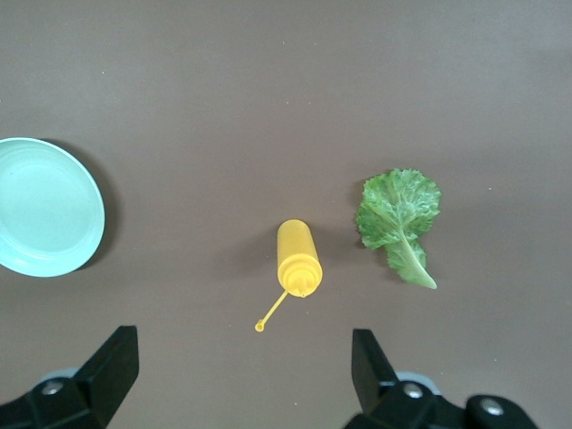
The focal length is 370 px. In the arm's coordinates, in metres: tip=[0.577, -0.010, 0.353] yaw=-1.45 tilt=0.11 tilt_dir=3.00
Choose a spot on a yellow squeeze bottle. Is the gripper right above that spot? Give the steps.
Yellow squeeze bottle: at (300, 270)
Spot straight below the gripper: (269, 190)
Offset right in the image ≈ 0.036 m
Offset up in the image ≈ -0.059 m
Image right, in the arm's axes = (cos(yaw), sin(yaw)) = (cos(-1.45), sin(-1.45)) = (0.121, -0.993)
Image up, in the arm's axes = (-sin(yaw), cos(yaw)) = (0.993, 0.121)
Move = offset right × image right + offset up × image up = 0.036 × (0.121, -0.993) + (-0.059) × (0.993, 0.121) = (-0.054, -0.043) m
Target = tip + move = (0.577, -0.010) + (-0.054, -0.043) = (0.523, -0.053) m
Length of the move = √((-0.054)² + (-0.043)²) = 0.069 m
Lined up (within 0.02 m)? 0.069 ≥ 0.02, so no
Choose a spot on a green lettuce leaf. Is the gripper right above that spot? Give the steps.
Green lettuce leaf: at (398, 211)
Spot straight below the gripper: (269, 190)
Offset right in the image ≈ 0.176 m
Offset up in the image ≈ -0.026 m
Image right, in the arm's axes = (cos(yaw), sin(yaw)) = (cos(-1.45), sin(-1.45)) = (0.121, -0.993)
Image up, in the arm's axes = (-sin(yaw), cos(yaw)) = (0.993, 0.121)
Move = offset right × image right + offset up × image up = 0.176 × (0.121, -0.993) + (-0.026) × (0.993, 0.121) = (-0.005, -0.178) m
Target = tip + move = (0.577, -0.010) + (-0.005, -0.178) = (0.572, -0.188) m
Length of the move = √((-0.005)² + (-0.178)²) = 0.178 m
Lined up (within 0.02 m)? 0.178 ≥ 0.02, so no
